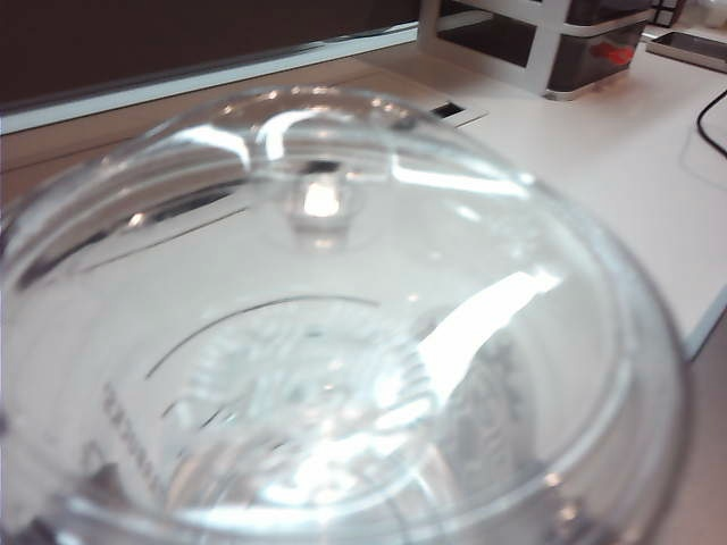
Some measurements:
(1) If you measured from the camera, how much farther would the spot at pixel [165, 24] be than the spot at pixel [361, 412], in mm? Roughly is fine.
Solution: 143mm
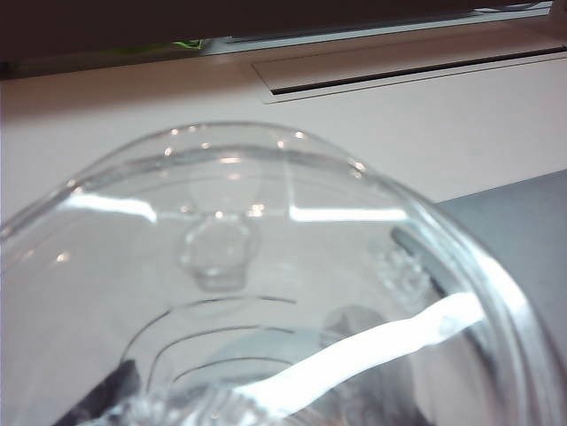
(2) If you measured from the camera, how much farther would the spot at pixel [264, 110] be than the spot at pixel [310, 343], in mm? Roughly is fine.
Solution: 188mm
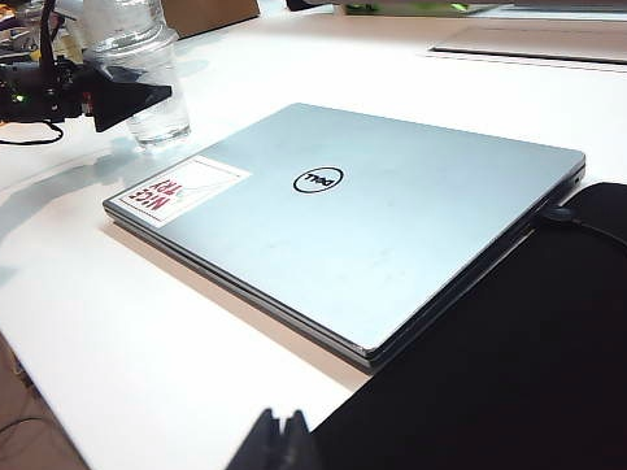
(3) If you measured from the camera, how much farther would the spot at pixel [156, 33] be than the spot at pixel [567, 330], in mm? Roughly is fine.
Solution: 312mm
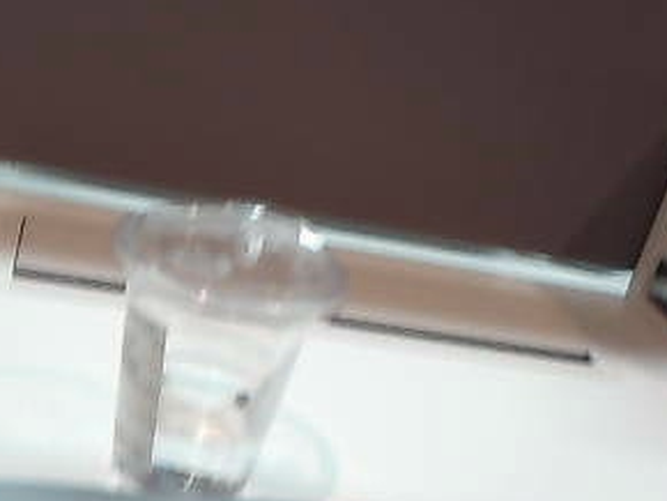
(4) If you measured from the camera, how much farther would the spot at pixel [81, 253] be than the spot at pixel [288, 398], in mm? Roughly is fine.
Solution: 102mm
